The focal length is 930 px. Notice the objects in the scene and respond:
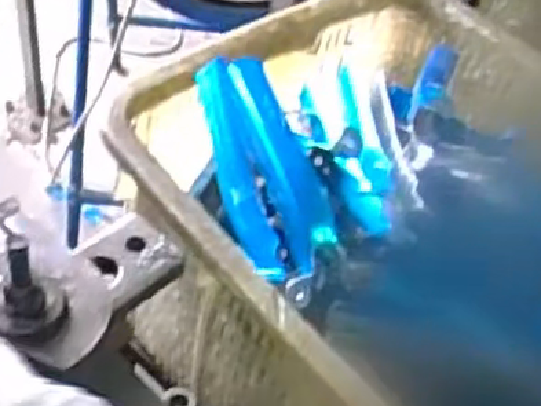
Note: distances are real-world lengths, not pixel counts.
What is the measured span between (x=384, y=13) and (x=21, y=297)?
517 millimetres

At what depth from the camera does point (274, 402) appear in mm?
680

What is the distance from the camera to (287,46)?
826 millimetres

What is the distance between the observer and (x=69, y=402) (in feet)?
1.568

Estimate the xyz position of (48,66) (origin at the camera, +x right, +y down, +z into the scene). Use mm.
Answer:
(-491, -302, 2055)

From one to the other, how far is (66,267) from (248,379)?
0.187 meters

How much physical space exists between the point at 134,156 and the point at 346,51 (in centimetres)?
32.1

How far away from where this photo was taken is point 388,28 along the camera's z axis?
922 mm

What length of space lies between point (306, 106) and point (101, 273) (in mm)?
282

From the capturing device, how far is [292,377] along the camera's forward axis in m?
0.641

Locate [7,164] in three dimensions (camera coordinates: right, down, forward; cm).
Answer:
(-48.4, -7.1, 171.2)

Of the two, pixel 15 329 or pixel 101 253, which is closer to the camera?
pixel 15 329

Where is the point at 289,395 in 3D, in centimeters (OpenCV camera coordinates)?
(1.3, 13.5, 65.7)

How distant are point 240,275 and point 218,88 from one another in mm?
187

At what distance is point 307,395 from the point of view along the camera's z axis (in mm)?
637

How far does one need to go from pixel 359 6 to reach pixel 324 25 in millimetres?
47

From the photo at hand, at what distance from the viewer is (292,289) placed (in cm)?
62.6

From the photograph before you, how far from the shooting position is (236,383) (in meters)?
0.716

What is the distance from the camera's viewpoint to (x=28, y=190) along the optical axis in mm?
1709
